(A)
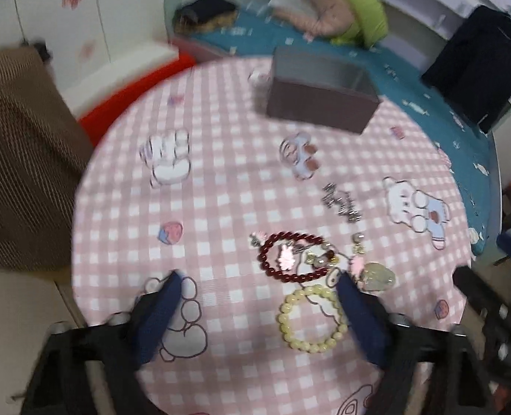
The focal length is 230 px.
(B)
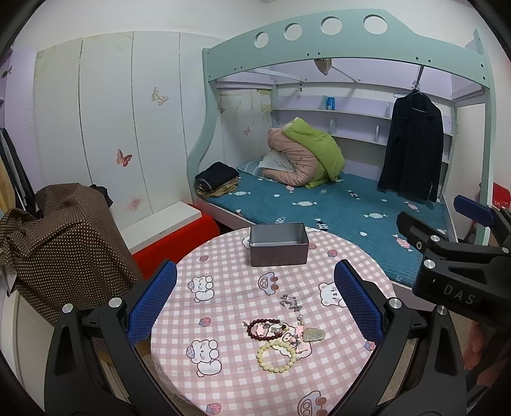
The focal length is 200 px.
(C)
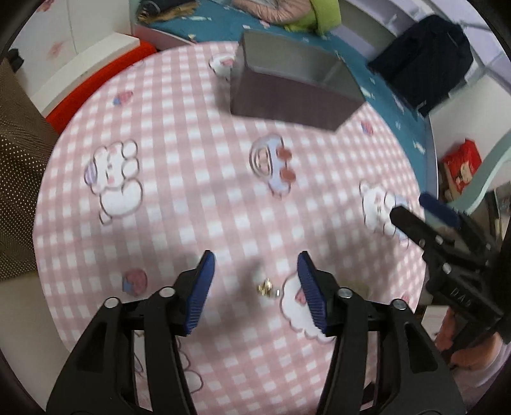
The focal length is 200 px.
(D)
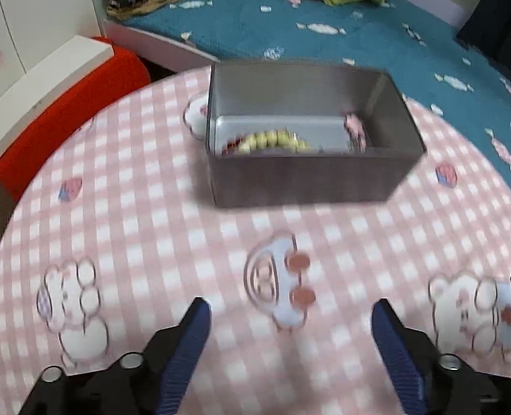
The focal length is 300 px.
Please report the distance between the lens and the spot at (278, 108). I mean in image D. 9.8 in
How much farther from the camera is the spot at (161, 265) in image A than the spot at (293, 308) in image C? 1.4 in
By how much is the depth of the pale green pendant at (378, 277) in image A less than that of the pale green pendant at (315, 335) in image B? 3.4 in
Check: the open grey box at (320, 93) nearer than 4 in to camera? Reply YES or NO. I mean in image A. NO
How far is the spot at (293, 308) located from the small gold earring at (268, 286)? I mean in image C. 1.3 in
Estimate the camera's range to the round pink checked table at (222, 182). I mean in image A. 9.4 in
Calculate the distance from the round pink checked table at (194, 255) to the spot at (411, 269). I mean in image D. 6.4 in
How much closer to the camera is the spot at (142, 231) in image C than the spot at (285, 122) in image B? 75.2 in
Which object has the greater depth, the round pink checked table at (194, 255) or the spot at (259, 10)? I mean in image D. the spot at (259, 10)
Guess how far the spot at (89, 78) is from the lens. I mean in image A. 31.3 in
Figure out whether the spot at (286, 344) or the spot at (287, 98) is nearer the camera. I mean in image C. the spot at (286, 344)
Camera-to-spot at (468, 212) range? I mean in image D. 9.0 in
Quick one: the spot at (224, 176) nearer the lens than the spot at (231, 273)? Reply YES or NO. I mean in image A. NO
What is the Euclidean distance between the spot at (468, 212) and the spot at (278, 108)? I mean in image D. 8.0 in
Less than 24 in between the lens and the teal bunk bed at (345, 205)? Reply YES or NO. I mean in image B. NO
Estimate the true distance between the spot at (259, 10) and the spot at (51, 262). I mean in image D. 41.8 in
